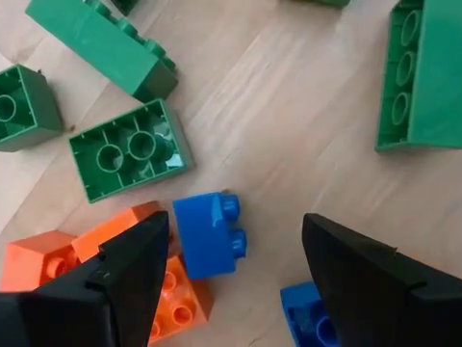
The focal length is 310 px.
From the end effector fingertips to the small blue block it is two centimetres.
